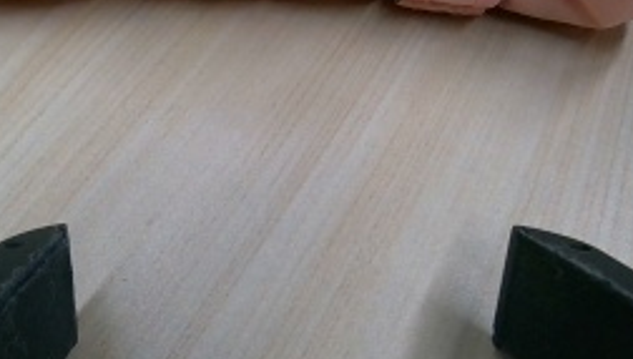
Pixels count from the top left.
Depth of the spot at (491, 109) from the viewer in m? A rough figure will do. Return JSON. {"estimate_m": 0.14}
Length of the straight line joining the spot at (310, 264) and the spot at (6, 335) in m? A rough figure will do. Return JSON. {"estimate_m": 0.06}
Can you see whether the spot at (6, 335) or the spot at (267, 21) is farther from the camera? Return JSON. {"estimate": "spot at (267, 21)"}
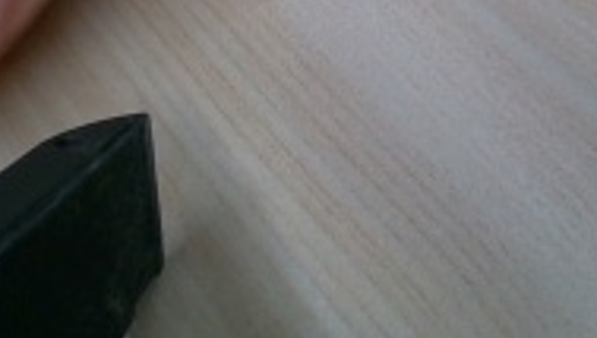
Depth of the spot at (181, 108) from the viewer in m? A rough figure will do. Return JSON. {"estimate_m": 0.11}
Length of the straight line joining the spot at (45, 260) and the spot at (317, 137) in m? A rough figure will do. Return JSON. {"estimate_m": 0.05}
Can you see whether the spot at (235, 216) or the spot at (45, 260) is farther from the camera? Return JSON. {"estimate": "spot at (235, 216)"}
